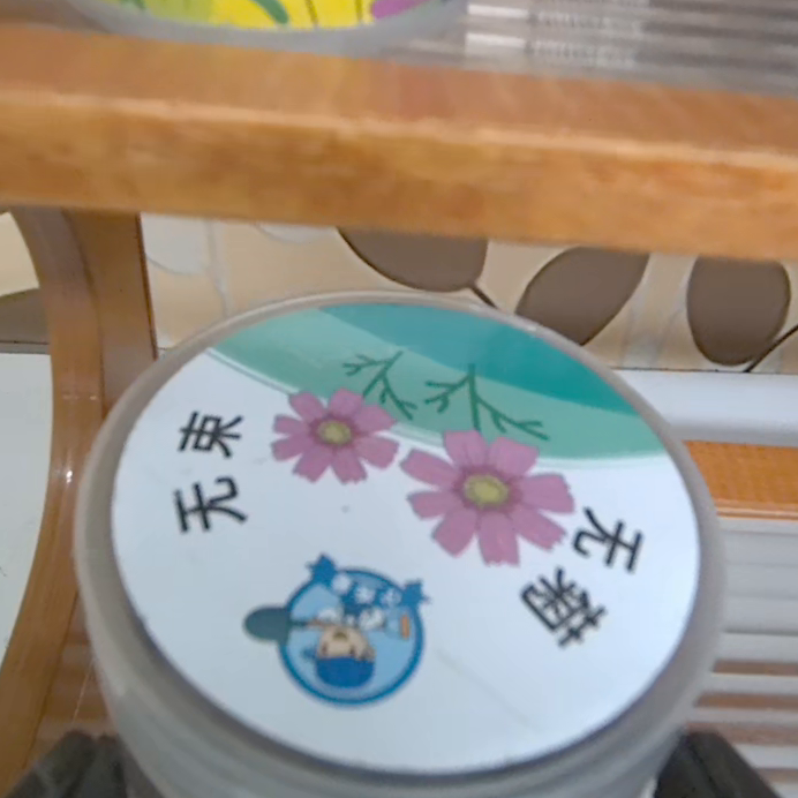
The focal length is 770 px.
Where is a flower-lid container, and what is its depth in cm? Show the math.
Location: (399, 540)
Edge pixels: (114, 722), (721, 582)
Size in the image = sqrt((721 - 114)^2 + (722 - 582)^2) = 623 px
Physical size ≈ 6.4 cm
Depth = focal length * physical size / size in the image = 770 * 6.4 / 623 = 7.9 cm
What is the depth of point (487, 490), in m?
0.09
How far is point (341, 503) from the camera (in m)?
0.09
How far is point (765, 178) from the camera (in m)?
0.06
